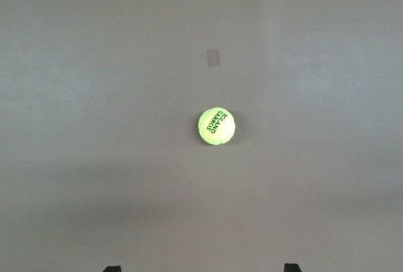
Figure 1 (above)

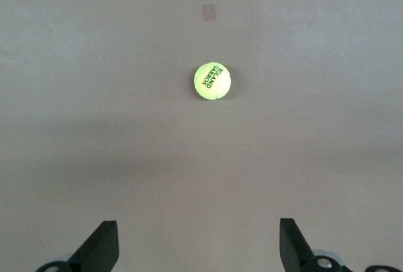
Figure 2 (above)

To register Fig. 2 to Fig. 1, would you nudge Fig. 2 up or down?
down
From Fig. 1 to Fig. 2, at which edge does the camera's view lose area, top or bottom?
top
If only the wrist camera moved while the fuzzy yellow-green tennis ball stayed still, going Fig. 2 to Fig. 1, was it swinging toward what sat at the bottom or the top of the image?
the top
